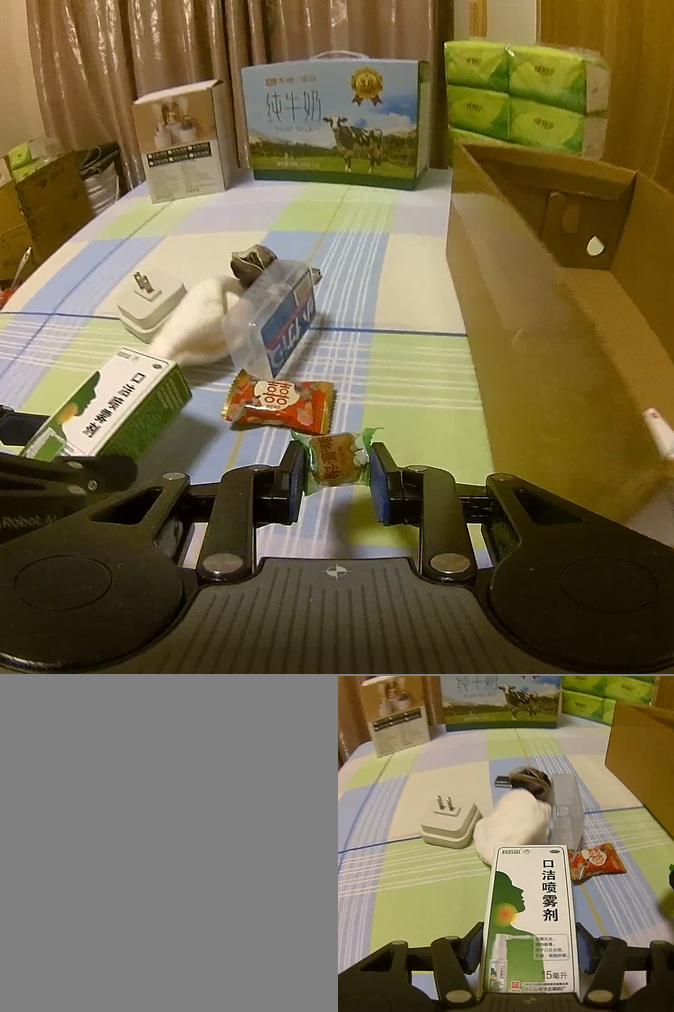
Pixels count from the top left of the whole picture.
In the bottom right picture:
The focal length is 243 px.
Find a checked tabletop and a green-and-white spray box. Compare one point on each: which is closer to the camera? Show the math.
Checked tabletop: at (374, 873), depth ≈ 23.9 cm
Green-and-white spray box: at (530, 918), depth ≈ 14.0 cm
Comparison: 14.0 < 23.9
Answer: green-and-white spray box
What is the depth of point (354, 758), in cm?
43.9
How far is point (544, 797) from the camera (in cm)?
26.8
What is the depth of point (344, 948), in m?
0.18
